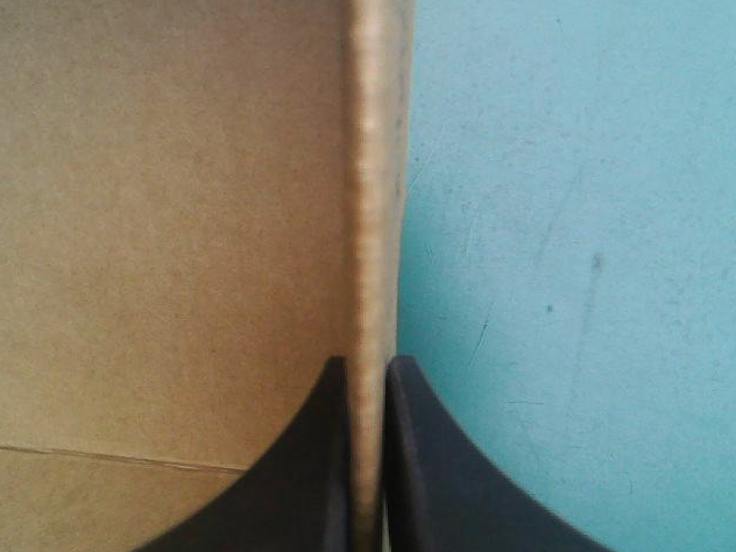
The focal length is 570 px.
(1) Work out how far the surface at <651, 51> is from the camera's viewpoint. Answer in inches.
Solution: Depth: 13.1 in.
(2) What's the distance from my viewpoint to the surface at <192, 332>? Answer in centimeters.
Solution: The surface at <192, 332> sits about 17.7 cm away.
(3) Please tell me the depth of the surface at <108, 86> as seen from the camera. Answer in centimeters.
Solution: Close to 15.4 cm.
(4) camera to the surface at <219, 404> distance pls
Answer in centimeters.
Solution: Roughly 18.2 cm.
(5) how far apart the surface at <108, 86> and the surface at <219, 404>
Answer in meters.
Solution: Roughly 0.098 m in a straight line.
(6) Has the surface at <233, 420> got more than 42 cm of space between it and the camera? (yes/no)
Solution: No.
